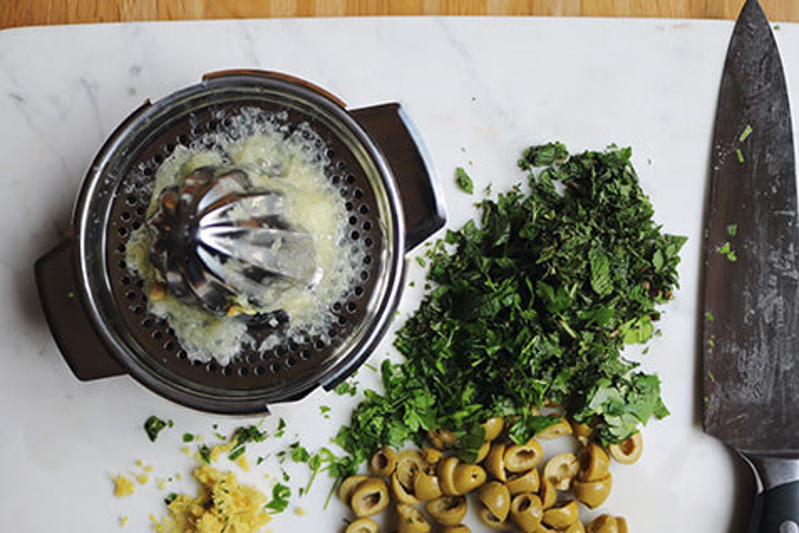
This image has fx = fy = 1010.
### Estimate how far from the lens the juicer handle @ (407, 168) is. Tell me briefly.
Estimated at 0.409 metres.

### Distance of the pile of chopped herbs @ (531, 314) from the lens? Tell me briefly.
Somewhere near 0.428 metres.

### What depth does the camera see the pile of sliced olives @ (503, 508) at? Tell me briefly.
Estimated at 0.439 metres.

